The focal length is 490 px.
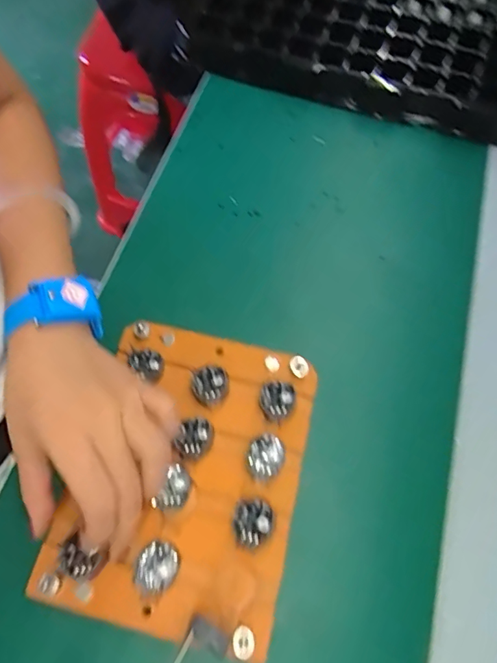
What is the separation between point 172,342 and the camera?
0.376m

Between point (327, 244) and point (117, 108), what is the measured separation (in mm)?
669

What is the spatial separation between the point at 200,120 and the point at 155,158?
845mm

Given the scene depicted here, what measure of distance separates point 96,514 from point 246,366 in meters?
0.150

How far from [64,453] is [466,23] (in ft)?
1.873

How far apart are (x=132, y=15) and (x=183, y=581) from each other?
722mm

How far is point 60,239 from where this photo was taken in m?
0.338

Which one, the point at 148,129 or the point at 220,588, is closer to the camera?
the point at 220,588

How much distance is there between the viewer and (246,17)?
1.657ft

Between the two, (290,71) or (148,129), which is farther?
(148,129)

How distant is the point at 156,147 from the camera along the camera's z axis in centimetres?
125.0

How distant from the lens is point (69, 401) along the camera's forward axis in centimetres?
27.0

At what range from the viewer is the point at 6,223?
33.2 centimetres

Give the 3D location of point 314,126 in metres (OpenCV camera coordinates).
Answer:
(0.065, -0.202, 0.470)

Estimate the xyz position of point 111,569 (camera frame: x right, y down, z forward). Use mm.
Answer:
(-85, 147, 315)

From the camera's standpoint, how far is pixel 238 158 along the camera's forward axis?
0.465m

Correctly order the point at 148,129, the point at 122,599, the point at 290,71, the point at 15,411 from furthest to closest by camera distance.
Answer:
the point at 148,129, the point at 290,71, the point at 122,599, the point at 15,411

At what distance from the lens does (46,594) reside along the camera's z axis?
1.010ft

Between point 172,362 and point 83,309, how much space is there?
9.1 centimetres

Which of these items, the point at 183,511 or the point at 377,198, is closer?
the point at 183,511

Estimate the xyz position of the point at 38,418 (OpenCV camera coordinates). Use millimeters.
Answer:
(-115, 47, 272)

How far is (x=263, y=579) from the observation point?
0.315 metres

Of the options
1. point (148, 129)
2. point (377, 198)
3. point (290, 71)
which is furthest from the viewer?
point (148, 129)
